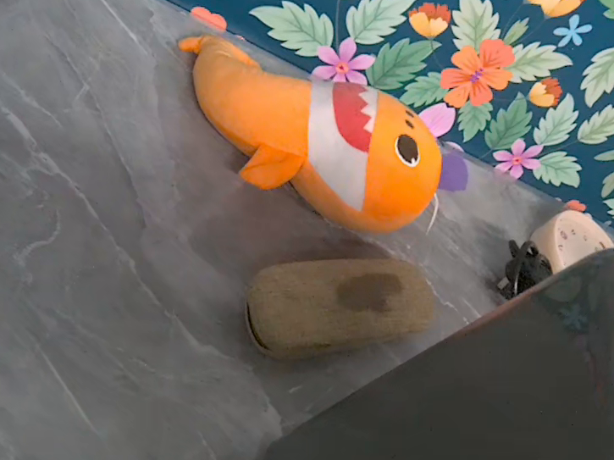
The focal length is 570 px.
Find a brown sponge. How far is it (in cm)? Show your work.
Position in the image: (329, 306)
Edge pixels: (333, 260), (347, 349)
Span in the image = sqrt((347 - 333)^2 + (349 - 260)^2) = 90 px
Real span ≈ 6.2 cm
Distance = focal length * real span / span in the image = 570 * 6.2 / 90 = 39.3 cm
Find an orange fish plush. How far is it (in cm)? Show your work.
Position in the image: (334, 140)
Edge pixels: (193, 81), (435, 192)
Span in the image = sqrt((435 - 193)^2 + (192 - 81)^2) = 266 px
Real span ≈ 20.0 cm
Distance = focal length * real span / span in the image = 570 * 20.0 / 266 = 42.9 cm
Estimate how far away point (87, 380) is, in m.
0.32
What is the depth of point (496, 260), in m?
0.60
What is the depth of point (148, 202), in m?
0.39
